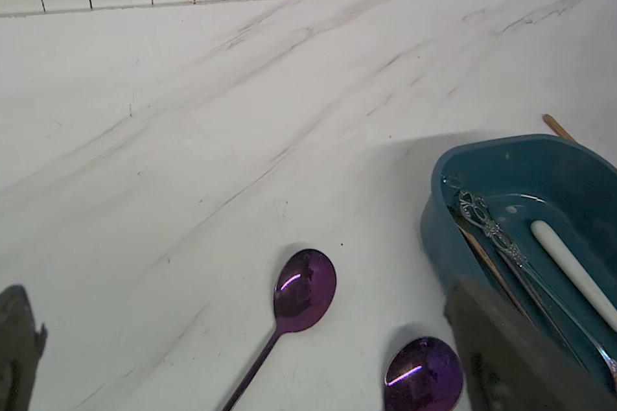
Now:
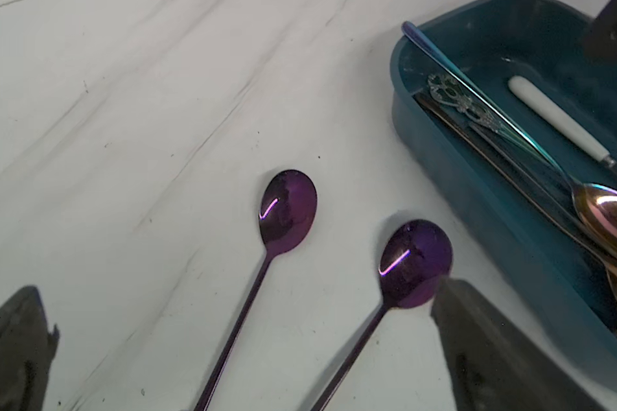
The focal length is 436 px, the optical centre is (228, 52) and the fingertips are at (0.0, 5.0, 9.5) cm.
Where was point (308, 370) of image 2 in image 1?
out of view
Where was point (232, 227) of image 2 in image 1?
[247, 291]
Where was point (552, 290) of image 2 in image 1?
out of view
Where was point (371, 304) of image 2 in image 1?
out of view
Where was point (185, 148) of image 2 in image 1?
[213, 197]
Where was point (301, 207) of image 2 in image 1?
[319, 290]
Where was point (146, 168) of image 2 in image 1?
[173, 207]
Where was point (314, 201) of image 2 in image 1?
[332, 287]
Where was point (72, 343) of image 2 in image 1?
[68, 361]
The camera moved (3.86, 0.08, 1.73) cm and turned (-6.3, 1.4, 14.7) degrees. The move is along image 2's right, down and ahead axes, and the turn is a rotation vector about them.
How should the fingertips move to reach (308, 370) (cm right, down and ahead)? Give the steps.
Match in image 1: out of view, so can't triangulate
Estimated depth ≈ 25.9 cm
Right of the camera ≈ 4.7 cm
Down from the camera ≈ 17.7 cm
Offset = (right, down, depth) − fingertips = (4.7, 17.7, 25.9) − (0.0, 5.0, 9.5) = (4.7, 12.7, 16.4) cm
Between the fingers? no
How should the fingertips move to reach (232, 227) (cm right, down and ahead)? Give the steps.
Match in image 1: (247, 291)
Lens distortion: small, but non-square pixels can throw off triangulation
Estimated depth ≈ 31.5 cm
Right of the camera ≈ 0.3 cm
Down from the camera ≈ 11.9 cm
Offset = (right, down, depth) − fingertips = (0.3, 11.9, 31.5) − (0.0, 5.0, 9.5) = (0.3, 6.9, 22.0) cm
Between the fingers? no
